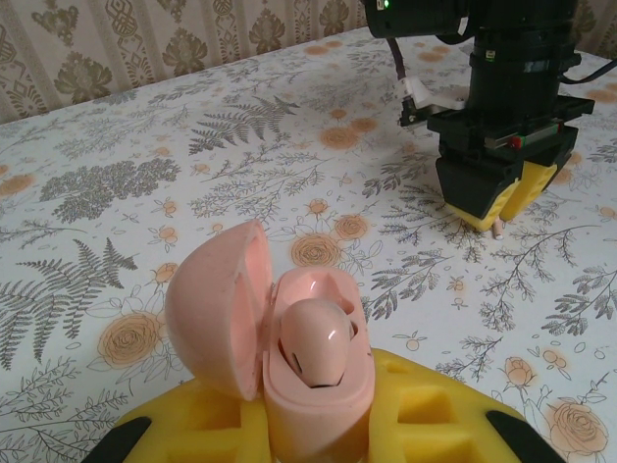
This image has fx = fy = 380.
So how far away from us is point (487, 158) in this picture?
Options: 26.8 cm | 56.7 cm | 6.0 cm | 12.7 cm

26.8 cm

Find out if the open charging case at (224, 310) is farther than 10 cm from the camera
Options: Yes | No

No

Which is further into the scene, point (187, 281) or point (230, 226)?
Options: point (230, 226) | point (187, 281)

point (230, 226)

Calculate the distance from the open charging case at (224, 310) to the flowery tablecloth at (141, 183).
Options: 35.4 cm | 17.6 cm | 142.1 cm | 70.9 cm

35.4 cm

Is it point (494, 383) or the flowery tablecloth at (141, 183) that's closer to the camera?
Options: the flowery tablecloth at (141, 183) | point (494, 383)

point (494, 383)

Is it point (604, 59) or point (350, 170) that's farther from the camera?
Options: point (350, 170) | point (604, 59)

point (604, 59)

